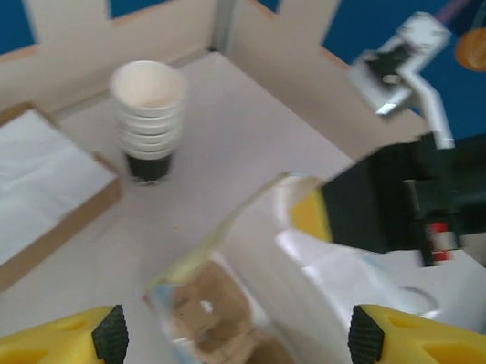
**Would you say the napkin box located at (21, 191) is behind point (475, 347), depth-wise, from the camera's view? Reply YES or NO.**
YES

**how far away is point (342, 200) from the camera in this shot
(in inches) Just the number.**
8.8

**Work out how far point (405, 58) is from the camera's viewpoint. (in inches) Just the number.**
8.3

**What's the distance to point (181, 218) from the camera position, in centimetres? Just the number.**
55.5

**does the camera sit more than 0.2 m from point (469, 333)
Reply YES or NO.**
NO

